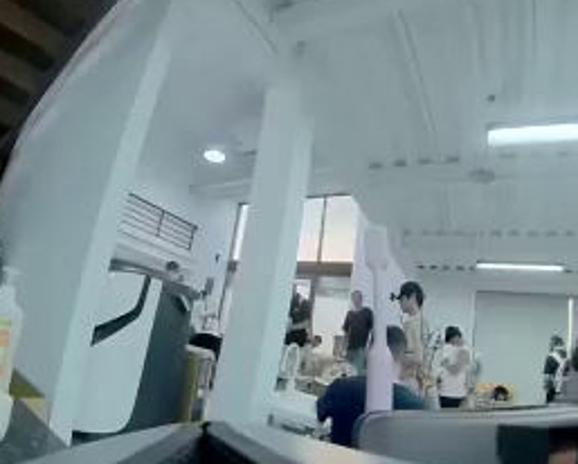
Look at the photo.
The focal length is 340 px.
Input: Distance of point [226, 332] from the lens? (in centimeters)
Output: 162.1
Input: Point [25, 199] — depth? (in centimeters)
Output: 154.4
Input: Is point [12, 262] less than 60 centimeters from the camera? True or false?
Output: False.
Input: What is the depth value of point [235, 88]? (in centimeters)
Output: 268.3
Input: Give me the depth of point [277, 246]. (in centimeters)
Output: 169.2
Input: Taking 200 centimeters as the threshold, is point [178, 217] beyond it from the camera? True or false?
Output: True.
